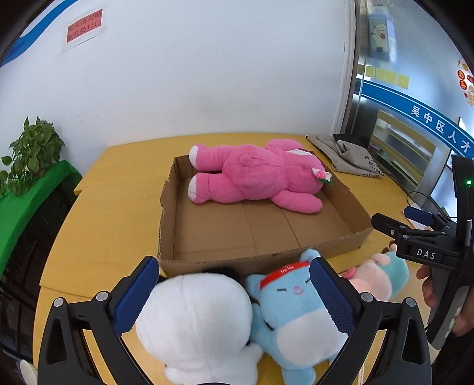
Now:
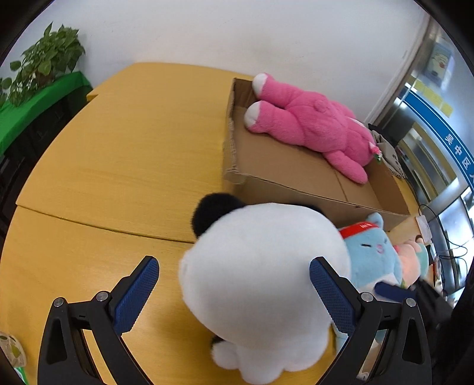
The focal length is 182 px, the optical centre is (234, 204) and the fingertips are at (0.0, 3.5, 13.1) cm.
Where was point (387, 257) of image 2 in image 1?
[306, 297]
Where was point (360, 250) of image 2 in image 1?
[276, 296]
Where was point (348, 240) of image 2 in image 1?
[266, 287]
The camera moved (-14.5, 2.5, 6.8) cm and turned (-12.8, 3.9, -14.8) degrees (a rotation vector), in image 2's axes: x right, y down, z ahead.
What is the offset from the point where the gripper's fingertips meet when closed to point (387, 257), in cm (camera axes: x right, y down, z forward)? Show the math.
Same point in image 1: (306, 297)
Lens distortion: too large to triangulate
Depth by eye ≈ 16.8 cm
Right of the camera ≈ 20.0 cm
Down from the camera ≈ 7.0 cm
Offset = (right, down, depth) - fingertips = (20.0, 7.0, 16.8) - (0.0, 3.5, 13.1) = (20.0, 3.5, 3.7) cm
Between the fingers? no
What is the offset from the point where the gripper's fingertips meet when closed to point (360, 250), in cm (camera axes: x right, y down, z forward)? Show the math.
Same point in image 1: (276, 296)
Lens distortion: too large to triangulate
Depth by eye ≈ 18.4 cm
Right of the camera ≈ 15.9 cm
Down from the camera ≈ 5.9 cm
Offset = (right, down, depth) - fingertips = (15.9, 5.9, 18.4) - (0.0, 3.5, 13.1) = (15.9, 2.4, 5.3) cm
Between the fingers? no
